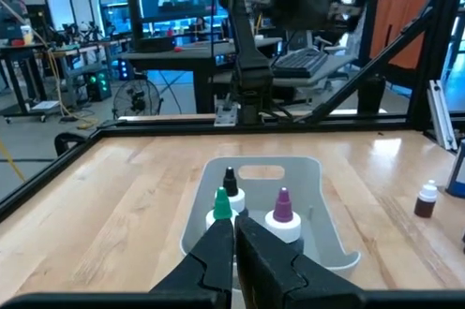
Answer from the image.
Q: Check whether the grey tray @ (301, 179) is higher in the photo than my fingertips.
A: yes
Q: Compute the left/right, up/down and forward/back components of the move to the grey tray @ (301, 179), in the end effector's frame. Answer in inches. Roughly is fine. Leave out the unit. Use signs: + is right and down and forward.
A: 4, 3, 10
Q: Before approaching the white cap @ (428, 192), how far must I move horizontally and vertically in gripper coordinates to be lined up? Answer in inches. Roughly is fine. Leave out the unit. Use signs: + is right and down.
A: 11, 4
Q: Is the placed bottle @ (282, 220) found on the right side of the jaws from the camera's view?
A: yes
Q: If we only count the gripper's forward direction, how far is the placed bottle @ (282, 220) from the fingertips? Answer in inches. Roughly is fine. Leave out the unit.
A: 5
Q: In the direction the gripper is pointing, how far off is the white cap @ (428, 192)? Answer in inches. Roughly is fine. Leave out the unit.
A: 10
